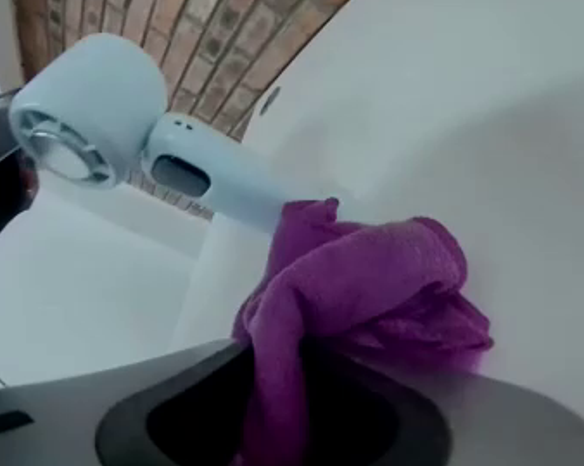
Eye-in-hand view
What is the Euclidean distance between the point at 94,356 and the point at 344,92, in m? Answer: The straight-line distance between the point at 94,356 and the point at 344,92 is 1.368 m.
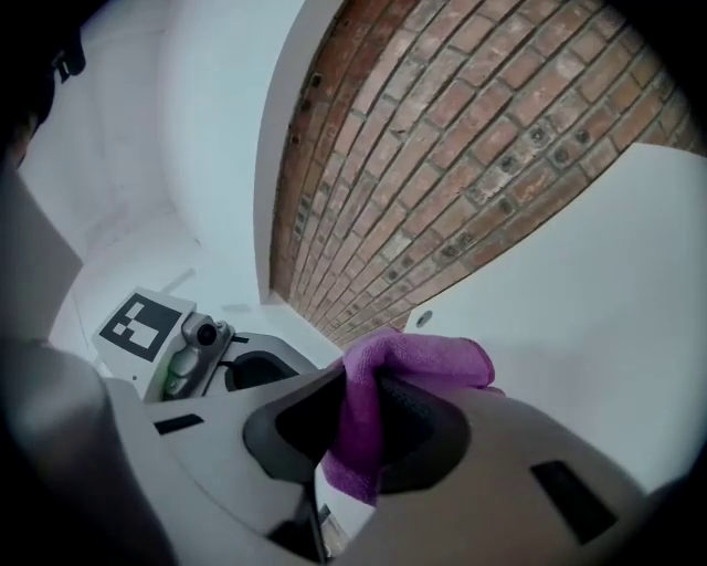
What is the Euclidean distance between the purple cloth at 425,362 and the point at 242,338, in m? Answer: The straight-line distance between the purple cloth at 425,362 and the point at 242,338 is 0.158 m.
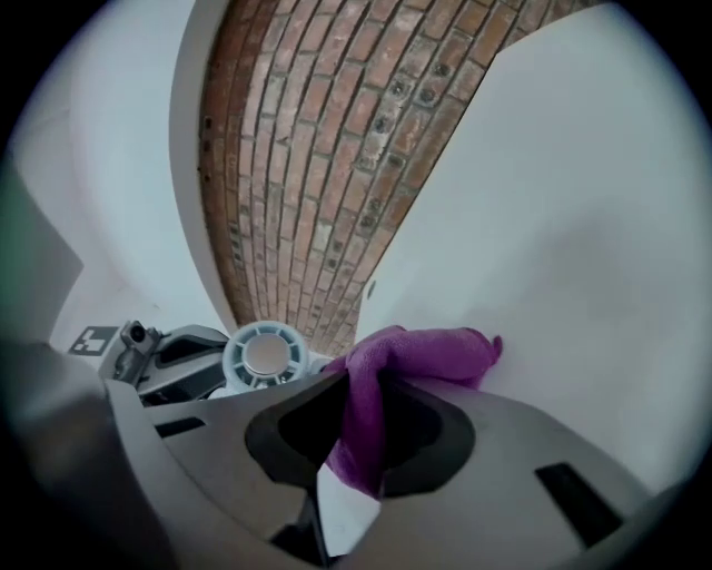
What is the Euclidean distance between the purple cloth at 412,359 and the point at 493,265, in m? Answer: The straight-line distance between the purple cloth at 412,359 and the point at 493,265 is 0.120 m.
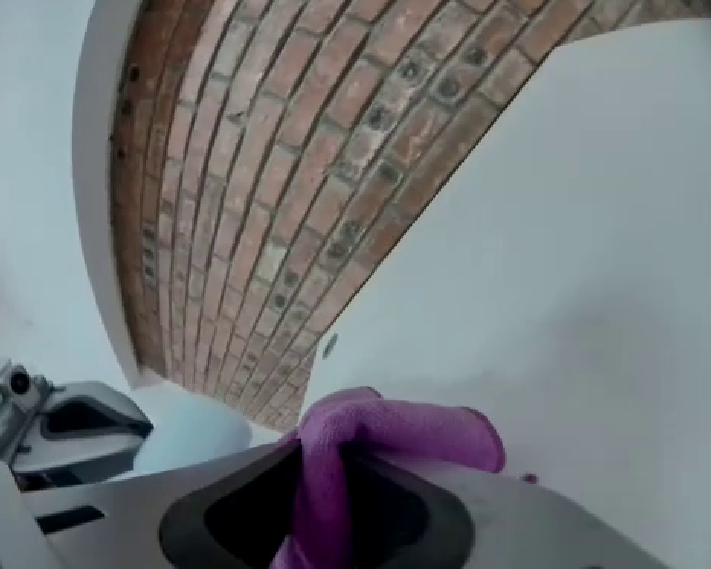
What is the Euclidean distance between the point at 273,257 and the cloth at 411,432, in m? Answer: The straight-line distance between the point at 273,257 and the cloth at 411,432 is 0.484 m.
